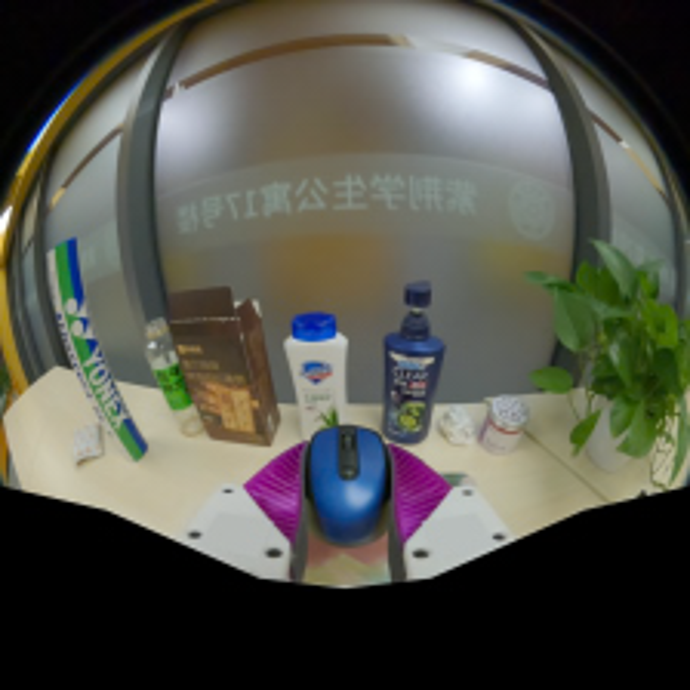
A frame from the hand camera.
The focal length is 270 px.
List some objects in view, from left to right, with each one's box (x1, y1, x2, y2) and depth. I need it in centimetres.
1. clear green-label bottle: [145, 320, 203, 434], 34.2 cm
2. brown cardboard box: [169, 286, 280, 447], 31.3 cm
3. white bottle with blue cap: [283, 311, 348, 440], 32.1 cm
4. dark blue shampoo bottle: [382, 280, 444, 444], 32.1 cm
5. crumpled white paper: [440, 404, 477, 444], 38.1 cm
6. small white jar: [477, 397, 530, 456], 32.7 cm

